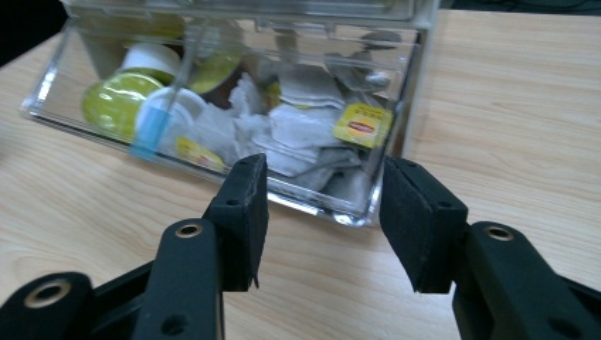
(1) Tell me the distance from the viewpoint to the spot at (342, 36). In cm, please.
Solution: 15.7 centimeters
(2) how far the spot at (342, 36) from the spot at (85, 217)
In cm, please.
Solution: 25.6 centimeters
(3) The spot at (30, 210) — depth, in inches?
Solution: 11.0 inches
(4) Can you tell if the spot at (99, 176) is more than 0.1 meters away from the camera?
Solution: yep
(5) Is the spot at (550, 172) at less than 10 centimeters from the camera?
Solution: nope
